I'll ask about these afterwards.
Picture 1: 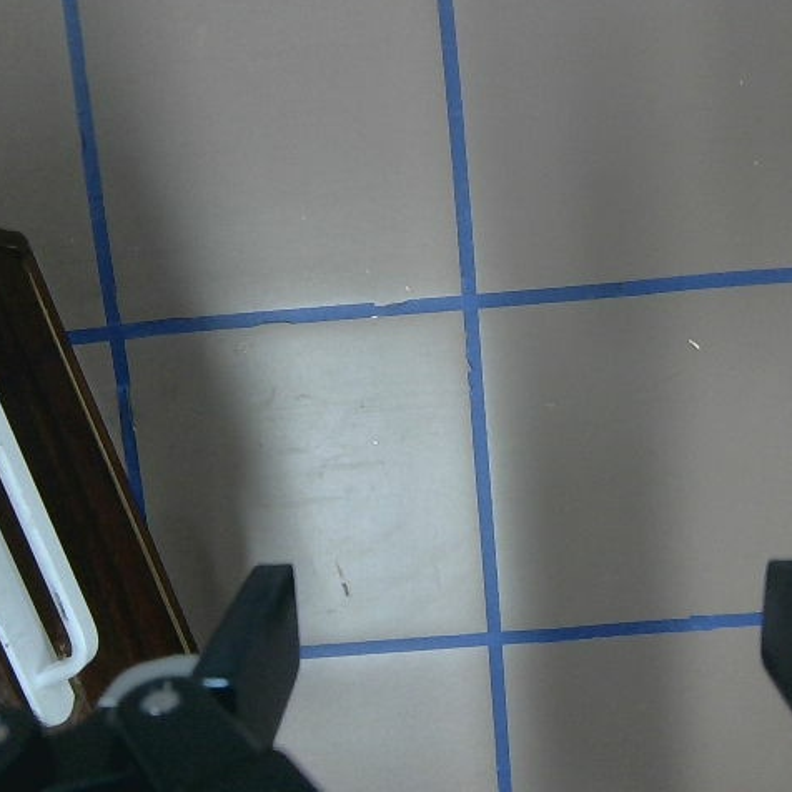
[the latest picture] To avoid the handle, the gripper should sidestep right.
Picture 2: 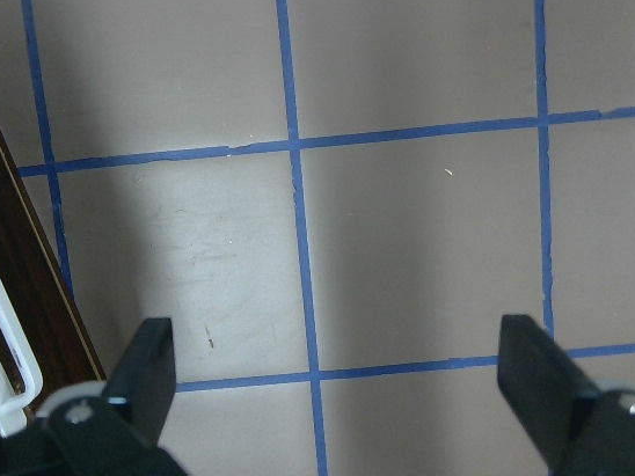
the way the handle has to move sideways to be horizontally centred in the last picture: right.
